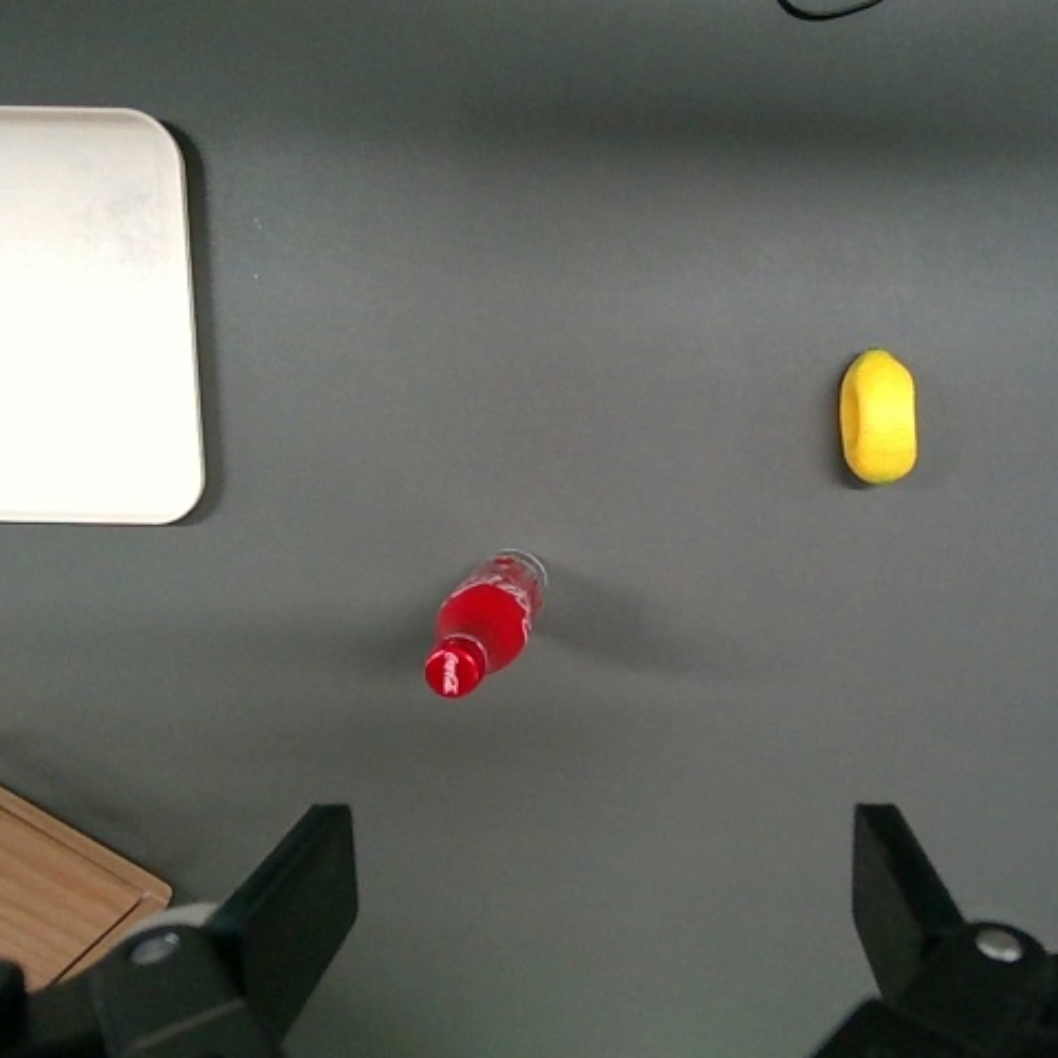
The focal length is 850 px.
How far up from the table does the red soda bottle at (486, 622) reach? around 19.8 cm
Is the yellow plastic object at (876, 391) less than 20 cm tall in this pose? yes
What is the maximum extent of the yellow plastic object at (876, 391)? around 8.3 cm
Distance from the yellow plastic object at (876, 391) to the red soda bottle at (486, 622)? around 26.9 cm
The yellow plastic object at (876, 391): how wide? around 4.5 cm
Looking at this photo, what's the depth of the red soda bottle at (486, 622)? around 45.4 cm
